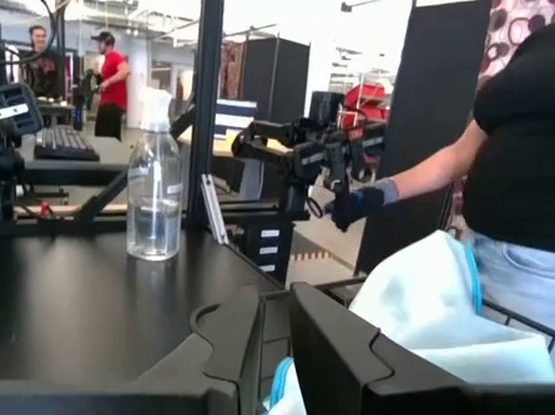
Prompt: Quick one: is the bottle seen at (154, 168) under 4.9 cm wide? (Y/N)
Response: N

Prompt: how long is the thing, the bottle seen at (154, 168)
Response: around 25.6 cm

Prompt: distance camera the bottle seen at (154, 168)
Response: around 60.1 cm

